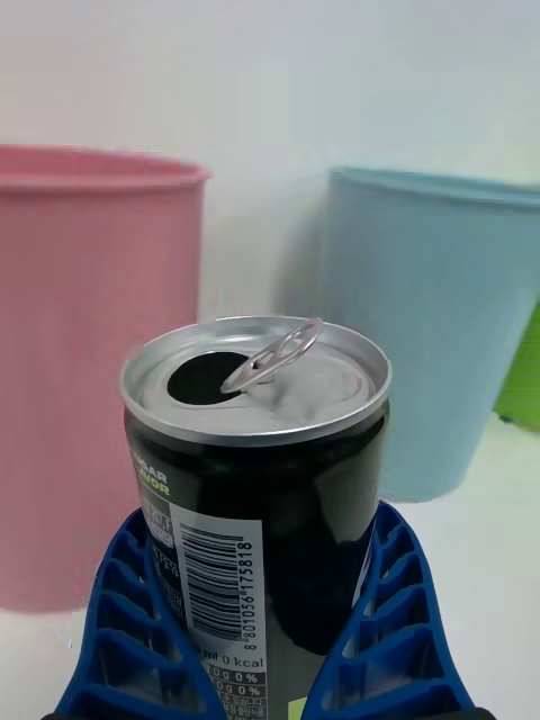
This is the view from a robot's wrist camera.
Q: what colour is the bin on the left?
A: it's pink.
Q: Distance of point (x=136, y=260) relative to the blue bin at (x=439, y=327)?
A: about 18.4 cm
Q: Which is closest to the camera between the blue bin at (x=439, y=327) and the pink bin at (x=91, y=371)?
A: the pink bin
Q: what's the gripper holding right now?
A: an open black drink can
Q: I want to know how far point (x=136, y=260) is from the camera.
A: about 16.9 cm
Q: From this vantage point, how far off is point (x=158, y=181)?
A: about 16.4 cm
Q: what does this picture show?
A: a blue gripper has hold of an opened drink can, with a few colourful bins on a white surface behind it.
